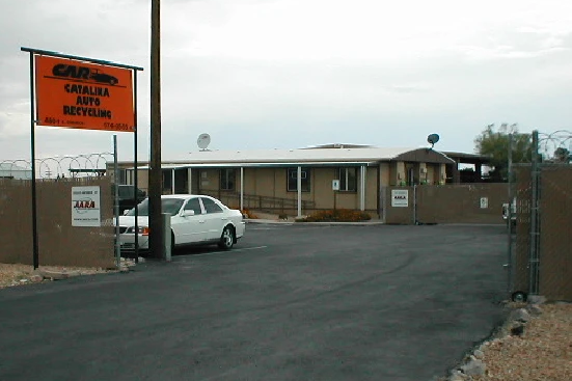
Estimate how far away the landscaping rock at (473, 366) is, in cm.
751.2
